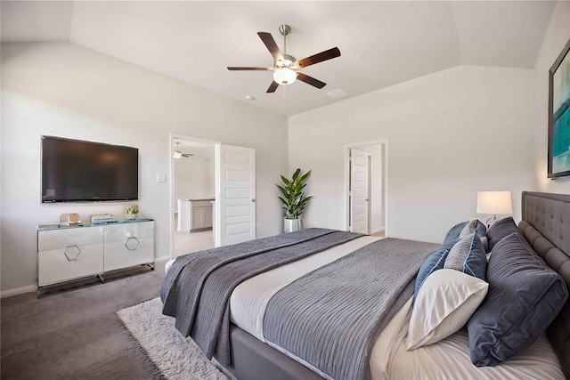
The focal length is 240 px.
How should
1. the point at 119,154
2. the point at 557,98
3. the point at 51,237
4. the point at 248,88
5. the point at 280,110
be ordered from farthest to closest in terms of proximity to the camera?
the point at 280,110, the point at 248,88, the point at 119,154, the point at 51,237, the point at 557,98

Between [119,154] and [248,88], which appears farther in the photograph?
[248,88]

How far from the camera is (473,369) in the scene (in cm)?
84

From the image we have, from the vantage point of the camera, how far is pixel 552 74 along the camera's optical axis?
199 cm

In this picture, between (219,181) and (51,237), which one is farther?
(219,181)

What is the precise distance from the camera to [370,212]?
19.9 feet

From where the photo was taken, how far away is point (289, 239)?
103 inches

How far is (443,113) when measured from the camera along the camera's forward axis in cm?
374

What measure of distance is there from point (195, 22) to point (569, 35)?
319 cm

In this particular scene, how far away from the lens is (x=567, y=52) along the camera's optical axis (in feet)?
5.38

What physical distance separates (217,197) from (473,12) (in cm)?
425

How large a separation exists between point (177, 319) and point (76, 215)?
2.30 metres

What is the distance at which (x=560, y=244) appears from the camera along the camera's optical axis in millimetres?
1213

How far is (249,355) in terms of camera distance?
131 cm

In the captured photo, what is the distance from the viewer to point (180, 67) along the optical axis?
3.62 metres

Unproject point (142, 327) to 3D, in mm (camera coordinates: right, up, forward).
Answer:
(-1207, -1165, 2051)

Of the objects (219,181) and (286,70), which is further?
(219,181)

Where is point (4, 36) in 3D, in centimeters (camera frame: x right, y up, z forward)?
(-296, 163, 255)

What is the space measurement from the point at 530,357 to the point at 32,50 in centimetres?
482

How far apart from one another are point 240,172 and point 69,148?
2606 mm

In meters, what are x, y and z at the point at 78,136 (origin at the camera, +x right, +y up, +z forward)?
(-2.66, 0.69, 3.11)

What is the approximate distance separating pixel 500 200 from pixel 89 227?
4.83 meters

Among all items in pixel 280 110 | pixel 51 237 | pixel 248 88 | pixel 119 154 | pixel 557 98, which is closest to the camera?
pixel 557 98
